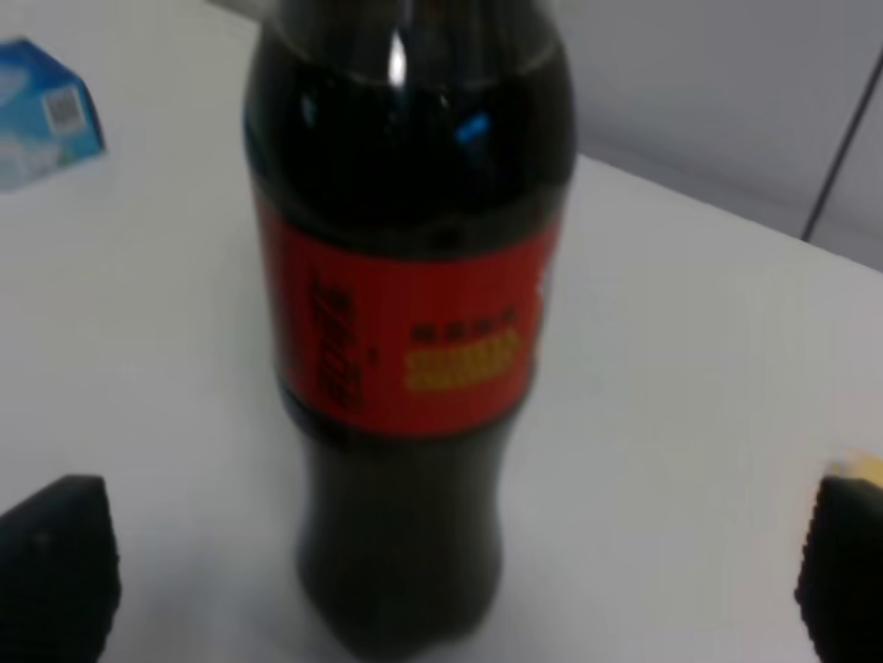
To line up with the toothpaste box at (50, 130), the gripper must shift left.
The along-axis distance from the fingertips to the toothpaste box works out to 32.8 centimetres.
